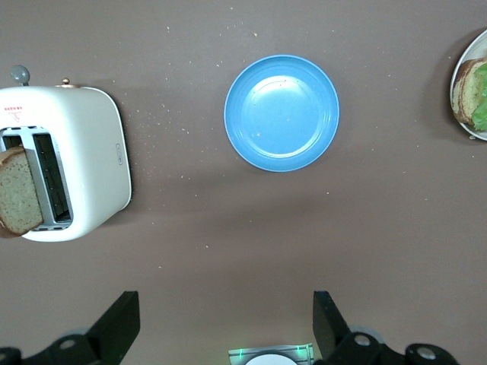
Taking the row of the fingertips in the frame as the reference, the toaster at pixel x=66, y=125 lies above it.
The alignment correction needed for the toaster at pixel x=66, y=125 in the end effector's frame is 0.230 metres left and 0.123 metres up.
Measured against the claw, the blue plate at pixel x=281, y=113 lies right.
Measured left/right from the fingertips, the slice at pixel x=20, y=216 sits 0.288 metres left.
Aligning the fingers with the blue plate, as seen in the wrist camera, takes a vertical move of 0.158 metres up.
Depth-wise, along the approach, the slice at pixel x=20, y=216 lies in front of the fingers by 0.223 metres.
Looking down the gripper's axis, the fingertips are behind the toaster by 0.239 metres.
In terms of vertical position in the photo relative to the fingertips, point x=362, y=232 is further up.
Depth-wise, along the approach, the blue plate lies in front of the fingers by 0.377 metres.
